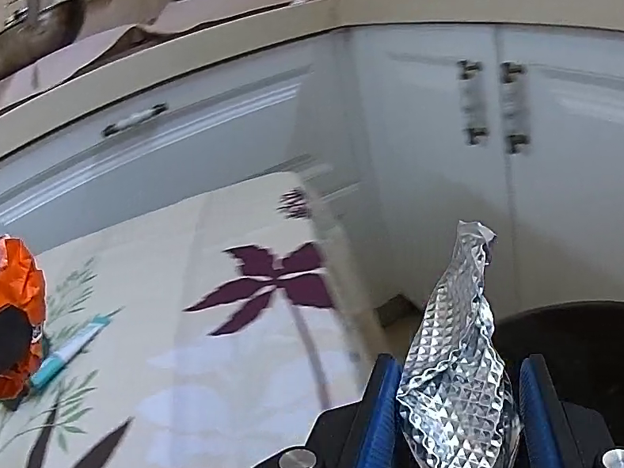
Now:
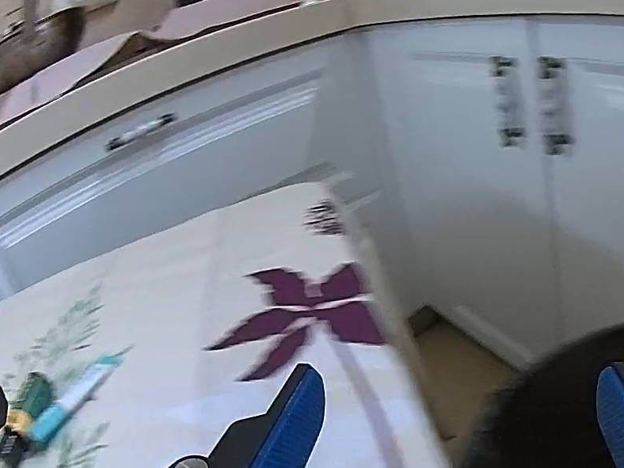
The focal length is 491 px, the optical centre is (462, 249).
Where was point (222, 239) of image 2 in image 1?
[205, 220]
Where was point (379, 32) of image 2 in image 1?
[361, 33]
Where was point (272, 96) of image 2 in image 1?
[258, 90]
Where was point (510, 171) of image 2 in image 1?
[474, 167]
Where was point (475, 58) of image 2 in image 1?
[446, 62]
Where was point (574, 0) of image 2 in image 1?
[533, 11]
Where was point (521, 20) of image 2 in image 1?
[488, 27]
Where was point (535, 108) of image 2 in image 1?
[497, 109]
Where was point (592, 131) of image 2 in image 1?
[547, 133]
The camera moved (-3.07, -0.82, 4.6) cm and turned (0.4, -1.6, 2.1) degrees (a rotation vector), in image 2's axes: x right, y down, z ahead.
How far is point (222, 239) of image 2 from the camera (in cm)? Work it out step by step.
Same point in image 1: (205, 220)
Lens distortion: too large to triangulate
Estimated depth ≈ 39.1 cm
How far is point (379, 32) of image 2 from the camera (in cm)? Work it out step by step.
Same point in image 1: (361, 33)
Lens distortion: too large to triangulate
Estimated depth ≈ 75.6 cm
